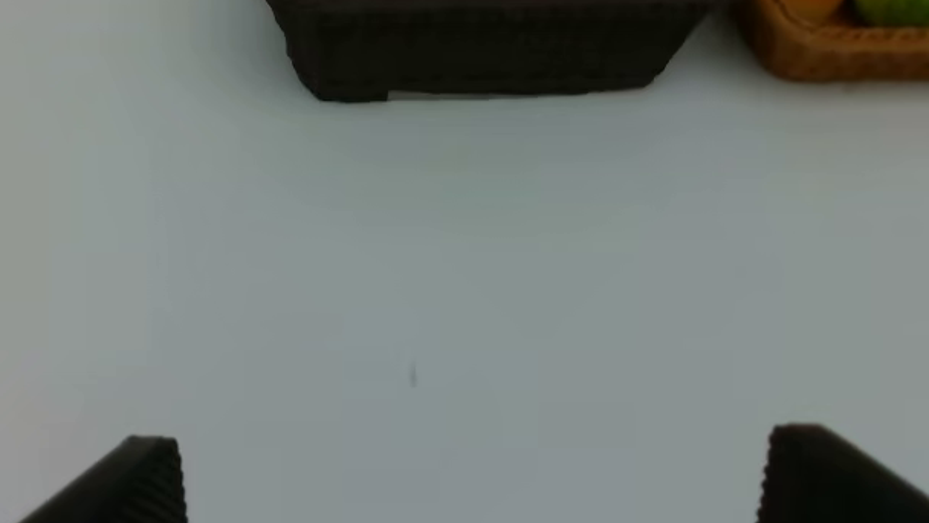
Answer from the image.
left or right from the jaws to the dark basket @ (486, 35) - Right
fingers to the dark basket @ (486, 35) forward along the tool axis - 0.43 metres
